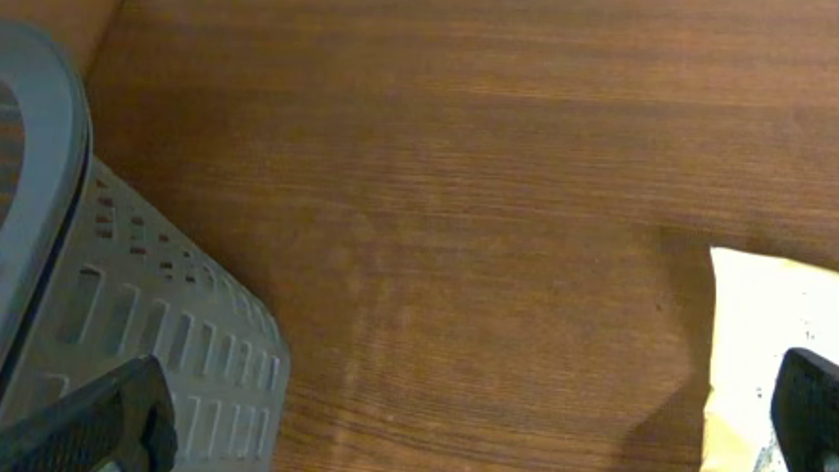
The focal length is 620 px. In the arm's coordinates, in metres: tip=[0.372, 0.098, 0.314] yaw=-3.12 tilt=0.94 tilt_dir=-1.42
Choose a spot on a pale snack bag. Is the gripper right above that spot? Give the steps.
Pale snack bag: at (783, 310)
Spot straight below the gripper: (561, 461)
Offset right in the image: about 0.134 m
Offset up in the image: about 0.077 m
Image right, in the arm's axes = (cos(yaw), sin(yaw)) = (cos(-3.12), sin(-3.12)) = (-1.000, -0.022)
Image up, in the arm's axes = (-sin(yaw), cos(yaw)) = (0.022, -1.000)
Move = offset right * image right + offset up * image up = 0.134 * (-1.000, -0.022) + 0.077 * (0.022, -1.000) = (-0.132, -0.080) m
New position = tip + move = (0.372, 0.098) + (-0.132, -0.080) = (0.240, 0.018) m
Length of the move = sqrt((-0.132)^2 + (-0.080)^2) = 0.154 m
Lined up (within 0.02 m)? 0.154 >= 0.02, so no
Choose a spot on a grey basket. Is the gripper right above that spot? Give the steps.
Grey basket: at (23, 265)
Spot straight below the gripper: (561, 461)
Offset right in the image: about -0.130 m
Offset up in the image: about 0.038 m
Image right, in the arm's axes = (cos(yaw), sin(yaw)) = (cos(-3.12), sin(-3.12)) = (-1.000, -0.022)
Image up, in the arm's axes = (-sin(yaw), cos(yaw)) = (0.022, -1.000)
Move = offset right * image right + offset up * image up = -0.130 * (-1.000, -0.022) + 0.038 * (0.022, -1.000) = (0.131, -0.035) m
New position = tip + move = (0.372, 0.098) + (0.131, -0.035) = (0.503, 0.063) m
Length of the move = sqrt(0.131^2 + (-0.035)^2) = 0.136 m
Lined up (within 0.02 m)? 0.136 >= 0.02, so no
